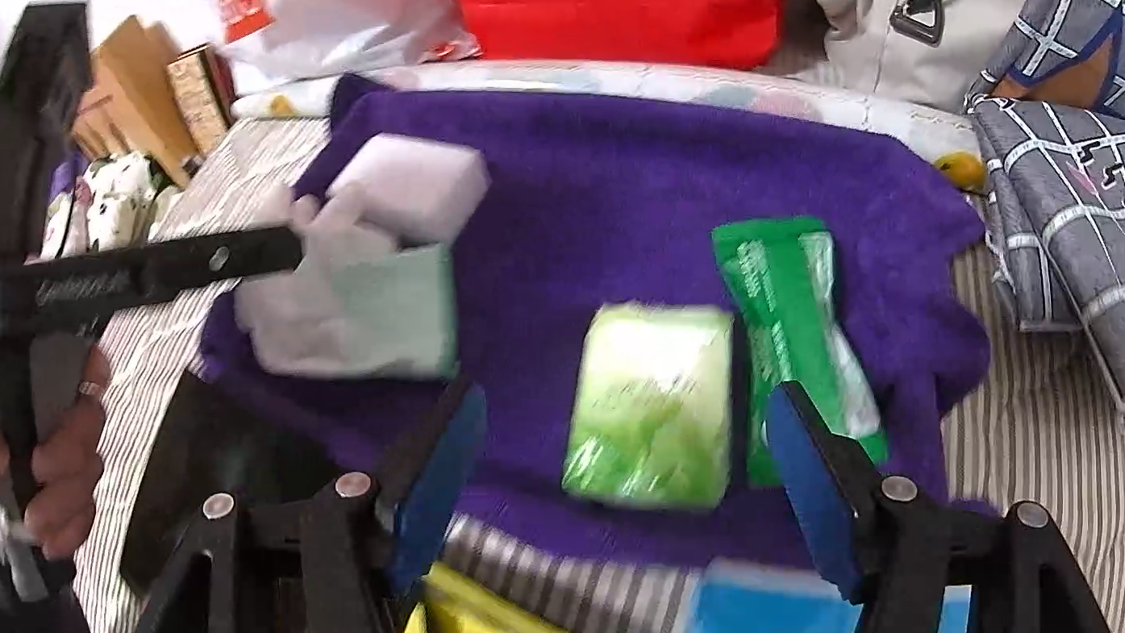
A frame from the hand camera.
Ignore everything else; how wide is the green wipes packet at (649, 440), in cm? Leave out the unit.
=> 5.6
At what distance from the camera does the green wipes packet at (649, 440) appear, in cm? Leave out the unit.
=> 16.2
